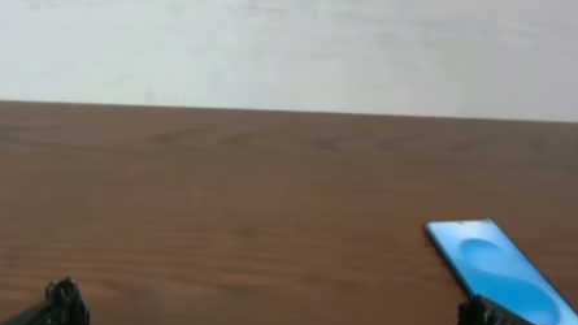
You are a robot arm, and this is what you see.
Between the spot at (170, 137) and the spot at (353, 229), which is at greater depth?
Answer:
spot at (170, 137)
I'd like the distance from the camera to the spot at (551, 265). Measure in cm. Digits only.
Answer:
39.2
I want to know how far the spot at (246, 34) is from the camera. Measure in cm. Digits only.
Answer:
56.6
